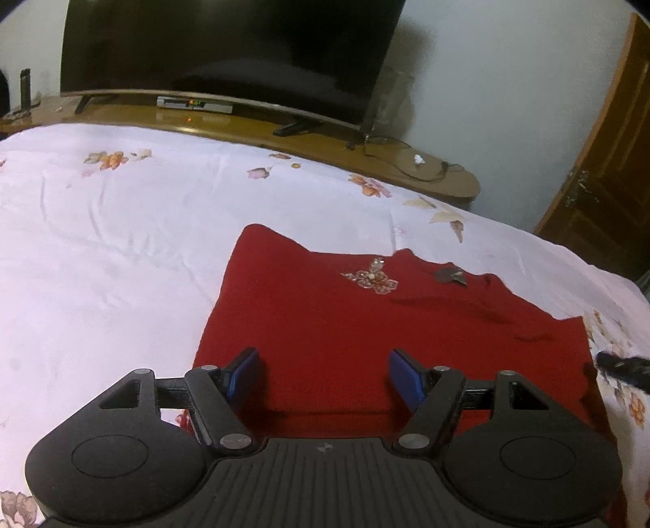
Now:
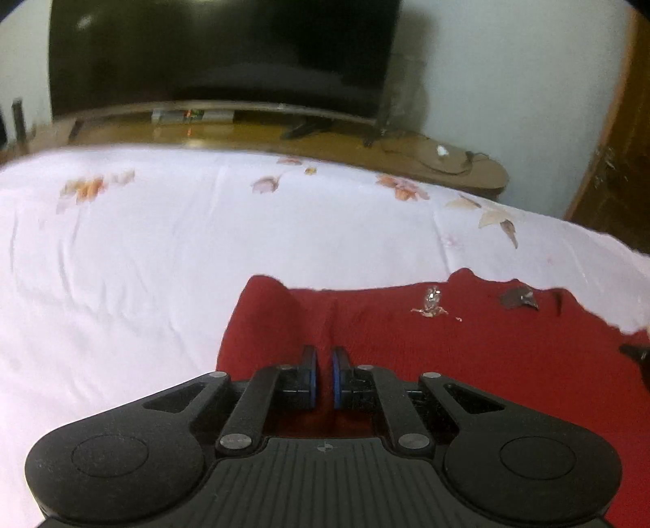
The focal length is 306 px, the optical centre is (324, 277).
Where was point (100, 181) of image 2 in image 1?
[120, 156]
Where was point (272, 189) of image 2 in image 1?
[264, 176]
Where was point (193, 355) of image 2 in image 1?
[201, 284]
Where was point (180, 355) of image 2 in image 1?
[191, 283]
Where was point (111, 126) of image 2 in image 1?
[115, 105]
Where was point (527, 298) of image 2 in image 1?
[456, 276]
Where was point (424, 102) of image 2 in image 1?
[408, 113]
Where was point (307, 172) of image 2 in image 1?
[293, 165]
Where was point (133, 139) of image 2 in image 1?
[136, 120]
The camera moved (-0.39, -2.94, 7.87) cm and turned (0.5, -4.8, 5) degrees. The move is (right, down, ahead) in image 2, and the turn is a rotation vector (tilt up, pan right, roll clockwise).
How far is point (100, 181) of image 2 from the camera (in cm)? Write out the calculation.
Match in image 1: (120, 156)
Lens distortion: too large to triangulate
Depth by eye ≈ 27.7 cm
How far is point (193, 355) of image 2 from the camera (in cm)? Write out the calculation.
Match in image 1: (201, 284)
Lens distortion: too large to triangulate
Depth by eye ≈ 15.8 cm
